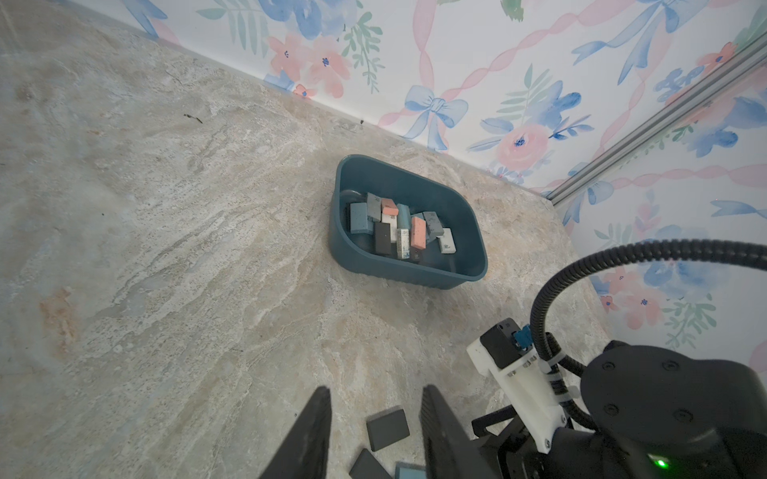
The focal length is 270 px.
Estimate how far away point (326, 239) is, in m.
0.374
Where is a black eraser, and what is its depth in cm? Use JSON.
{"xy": [387, 430], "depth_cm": 28.4}
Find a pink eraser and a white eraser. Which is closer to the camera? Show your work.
Pink eraser: at (419, 225), depth ≈ 42.2 cm
White eraser: at (446, 240), depth ≈ 46.8 cm
Depths: 42.2 < 46.8
Closer to the camera: pink eraser
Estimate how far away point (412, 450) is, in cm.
29.4
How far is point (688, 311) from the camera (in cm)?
55.8
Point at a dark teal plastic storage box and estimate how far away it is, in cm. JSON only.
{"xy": [366, 175], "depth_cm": 41.5}
